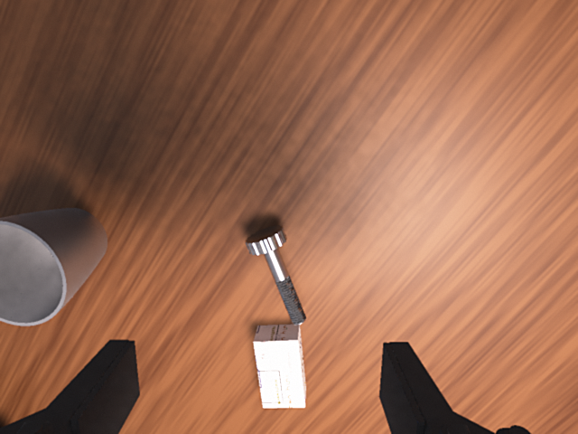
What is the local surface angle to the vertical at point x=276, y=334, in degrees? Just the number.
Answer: 0
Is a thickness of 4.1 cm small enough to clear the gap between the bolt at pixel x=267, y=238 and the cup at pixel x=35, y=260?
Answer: yes
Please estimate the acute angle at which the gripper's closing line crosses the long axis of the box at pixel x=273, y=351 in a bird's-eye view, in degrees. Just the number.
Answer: 84
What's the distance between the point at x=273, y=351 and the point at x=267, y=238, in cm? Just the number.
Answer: 7.6
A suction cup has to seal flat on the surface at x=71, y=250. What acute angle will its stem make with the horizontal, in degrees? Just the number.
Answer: 8
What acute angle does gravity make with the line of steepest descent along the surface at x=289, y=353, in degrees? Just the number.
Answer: 90
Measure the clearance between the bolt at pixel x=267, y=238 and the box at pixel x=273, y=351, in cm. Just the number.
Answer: 0.9
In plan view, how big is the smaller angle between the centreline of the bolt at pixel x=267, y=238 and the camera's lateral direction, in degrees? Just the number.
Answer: 69
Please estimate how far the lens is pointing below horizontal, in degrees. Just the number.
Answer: 72
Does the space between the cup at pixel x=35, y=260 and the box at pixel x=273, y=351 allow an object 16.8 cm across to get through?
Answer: no
